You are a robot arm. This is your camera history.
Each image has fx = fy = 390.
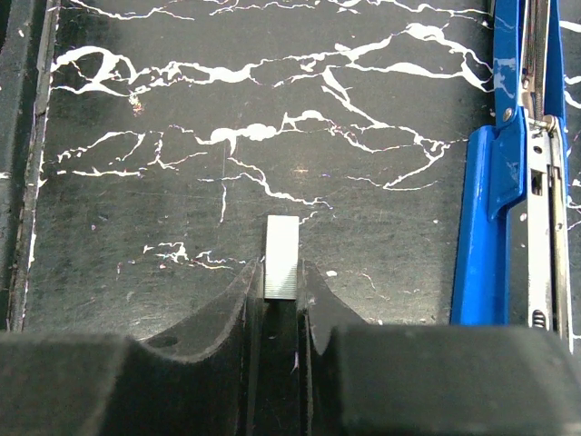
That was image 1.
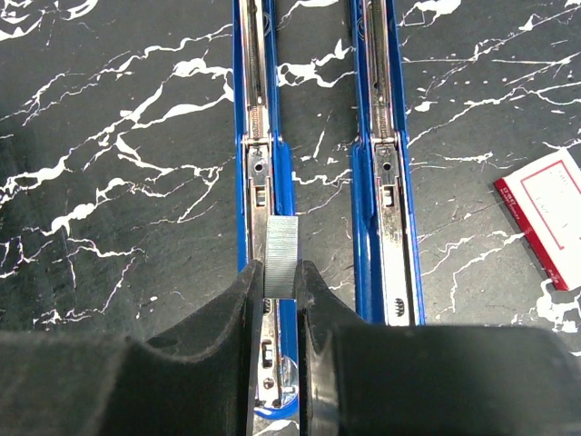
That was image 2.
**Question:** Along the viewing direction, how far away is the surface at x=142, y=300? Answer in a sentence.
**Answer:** That's 230mm.

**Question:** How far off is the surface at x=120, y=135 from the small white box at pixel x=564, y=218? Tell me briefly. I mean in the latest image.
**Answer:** About 261mm apart.

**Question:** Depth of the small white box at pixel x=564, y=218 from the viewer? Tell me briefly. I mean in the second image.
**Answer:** 204mm, roughly.

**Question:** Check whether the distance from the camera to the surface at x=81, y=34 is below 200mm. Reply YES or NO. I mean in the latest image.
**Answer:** NO

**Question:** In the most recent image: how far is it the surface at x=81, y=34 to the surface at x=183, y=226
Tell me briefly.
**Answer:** Roughly 149mm.

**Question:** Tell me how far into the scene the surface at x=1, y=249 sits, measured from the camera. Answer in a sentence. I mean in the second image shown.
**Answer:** The surface at x=1, y=249 sits about 243mm away.

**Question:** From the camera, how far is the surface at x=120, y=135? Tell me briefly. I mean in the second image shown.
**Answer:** Maybe 248mm.

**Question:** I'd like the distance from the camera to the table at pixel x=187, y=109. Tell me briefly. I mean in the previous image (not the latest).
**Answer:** Looks like 178mm.

